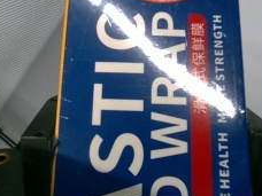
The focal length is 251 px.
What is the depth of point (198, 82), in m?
0.071
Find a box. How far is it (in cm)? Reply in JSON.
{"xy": [151, 96], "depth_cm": 7.1}
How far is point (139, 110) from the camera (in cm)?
7.1
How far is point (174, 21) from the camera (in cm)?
7.5
